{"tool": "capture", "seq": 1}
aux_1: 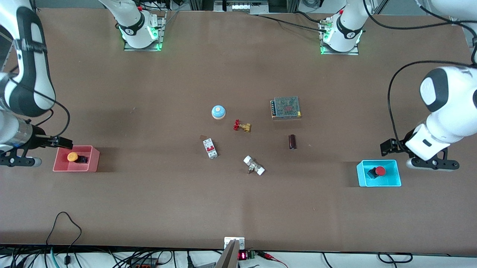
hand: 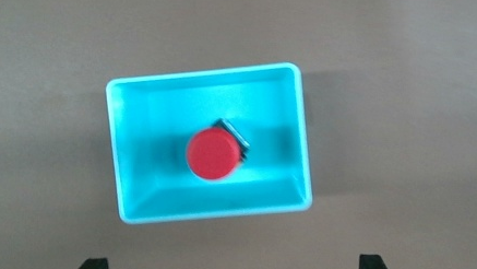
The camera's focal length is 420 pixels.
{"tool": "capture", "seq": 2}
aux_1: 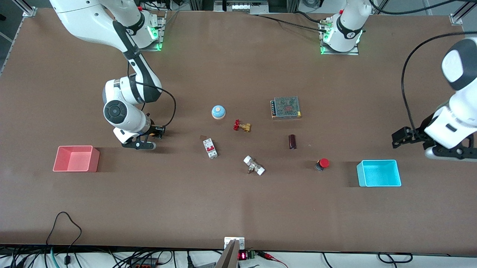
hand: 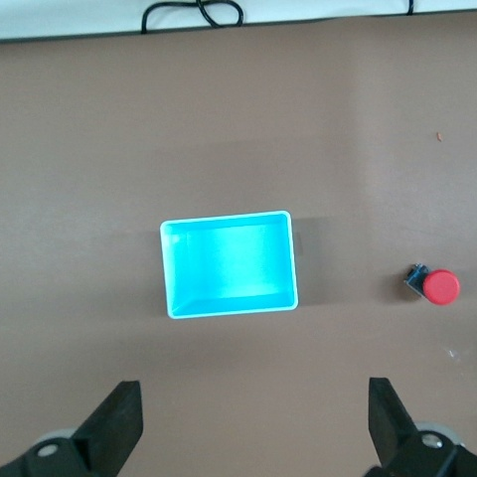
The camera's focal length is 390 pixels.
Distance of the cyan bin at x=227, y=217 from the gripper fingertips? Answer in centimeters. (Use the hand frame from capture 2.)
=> 28.2cm
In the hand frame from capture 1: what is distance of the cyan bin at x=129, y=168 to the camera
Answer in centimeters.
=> 33.3cm
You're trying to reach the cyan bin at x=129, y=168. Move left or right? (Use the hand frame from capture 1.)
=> Left
